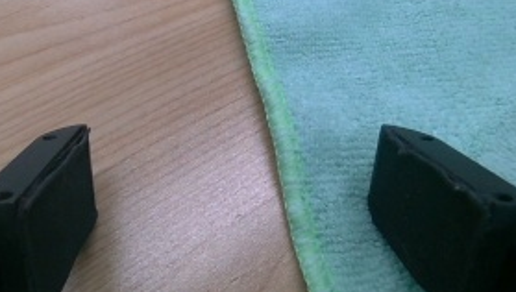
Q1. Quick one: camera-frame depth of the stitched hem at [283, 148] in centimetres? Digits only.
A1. 11.3

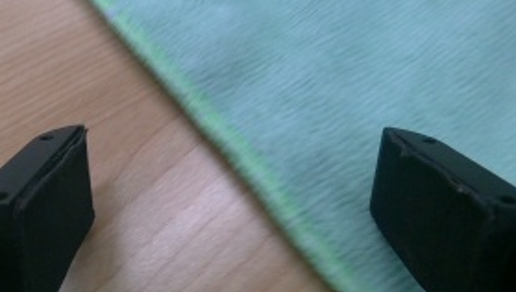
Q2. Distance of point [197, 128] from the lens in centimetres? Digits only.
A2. 11.8

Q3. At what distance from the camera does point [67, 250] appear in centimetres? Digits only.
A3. 7.6

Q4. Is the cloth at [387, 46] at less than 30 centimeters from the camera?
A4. Yes

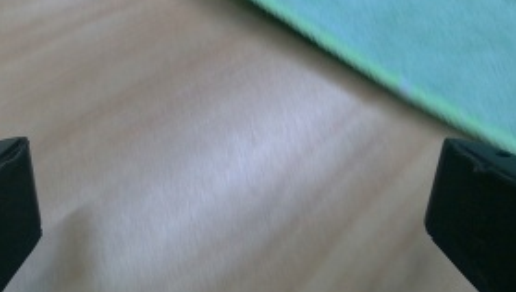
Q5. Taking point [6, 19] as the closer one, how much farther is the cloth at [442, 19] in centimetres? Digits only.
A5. 2.7

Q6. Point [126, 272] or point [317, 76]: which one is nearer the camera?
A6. point [126, 272]

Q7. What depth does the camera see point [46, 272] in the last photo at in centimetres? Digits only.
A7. 10.0

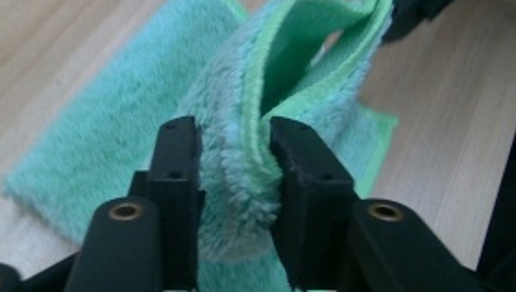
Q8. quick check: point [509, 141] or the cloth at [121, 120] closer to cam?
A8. cloth at [121, 120]

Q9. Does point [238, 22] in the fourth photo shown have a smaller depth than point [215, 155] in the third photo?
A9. No

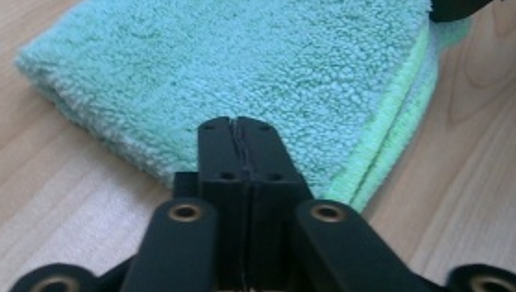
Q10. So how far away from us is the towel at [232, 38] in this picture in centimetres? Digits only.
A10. 15.7

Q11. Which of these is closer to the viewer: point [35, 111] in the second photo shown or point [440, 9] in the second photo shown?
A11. point [35, 111] in the second photo shown

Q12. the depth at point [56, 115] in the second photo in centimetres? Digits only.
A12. 11.4

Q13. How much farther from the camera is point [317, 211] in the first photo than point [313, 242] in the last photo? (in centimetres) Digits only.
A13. 3.8

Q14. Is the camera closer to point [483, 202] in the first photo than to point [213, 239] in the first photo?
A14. Yes

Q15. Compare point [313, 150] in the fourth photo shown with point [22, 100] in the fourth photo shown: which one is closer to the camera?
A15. point [313, 150] in the fourth photo shown

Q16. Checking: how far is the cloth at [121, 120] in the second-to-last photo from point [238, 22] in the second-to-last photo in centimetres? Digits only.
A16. 7.0

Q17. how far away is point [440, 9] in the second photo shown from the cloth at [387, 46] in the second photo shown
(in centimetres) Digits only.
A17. 2.9

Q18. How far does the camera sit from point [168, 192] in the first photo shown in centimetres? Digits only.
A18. 10.4

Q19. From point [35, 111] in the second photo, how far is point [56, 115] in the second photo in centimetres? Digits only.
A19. 0.7

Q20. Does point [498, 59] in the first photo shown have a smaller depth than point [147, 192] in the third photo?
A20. No

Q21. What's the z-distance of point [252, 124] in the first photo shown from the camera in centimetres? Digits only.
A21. 11.7

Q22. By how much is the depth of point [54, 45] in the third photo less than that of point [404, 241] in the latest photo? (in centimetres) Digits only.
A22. 2.4

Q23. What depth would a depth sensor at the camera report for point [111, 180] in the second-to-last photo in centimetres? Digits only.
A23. 15.3

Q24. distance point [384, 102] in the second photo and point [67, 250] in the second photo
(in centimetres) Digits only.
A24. 10.0

